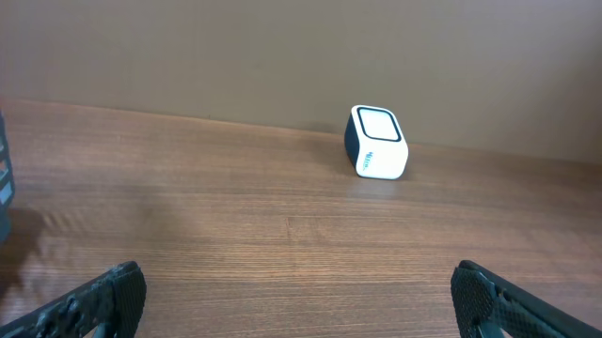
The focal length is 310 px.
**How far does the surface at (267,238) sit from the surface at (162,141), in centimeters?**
Approx. 27.1cm.

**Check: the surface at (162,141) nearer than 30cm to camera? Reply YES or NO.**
NO.

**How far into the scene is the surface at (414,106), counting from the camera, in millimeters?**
Approx. 658mm.

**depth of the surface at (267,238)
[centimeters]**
Approx. 35.7cm.

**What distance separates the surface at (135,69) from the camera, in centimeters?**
Approx. 54.0cm.

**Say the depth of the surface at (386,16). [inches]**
Approx. 21.6in.

